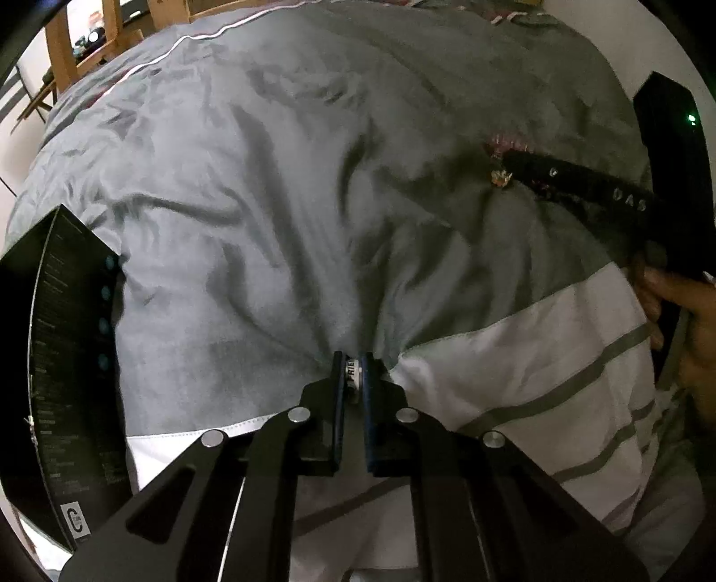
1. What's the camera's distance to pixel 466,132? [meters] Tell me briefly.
The depth of pixel 466,132 is 0.170 metres.
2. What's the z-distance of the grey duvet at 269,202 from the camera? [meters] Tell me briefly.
The grey duvet at 269,202 lies at roughly 0.119 metres from the camera.
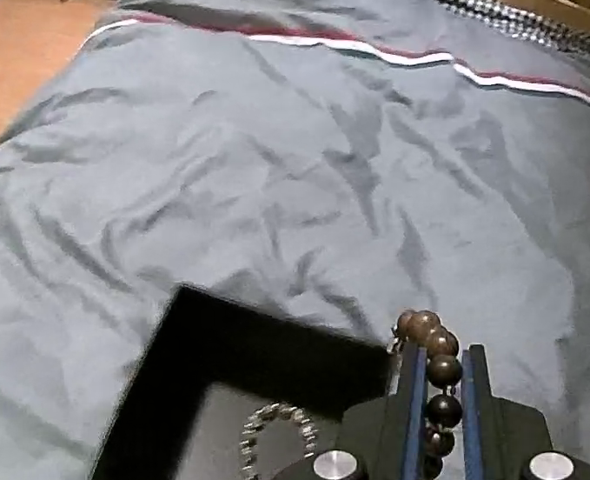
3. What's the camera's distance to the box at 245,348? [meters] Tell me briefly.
The depth of the box at 245,348 is 0.281 metres.
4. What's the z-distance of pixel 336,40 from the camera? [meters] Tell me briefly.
Pixel 336,40 lies at roughly 0.545 metres from the camera.
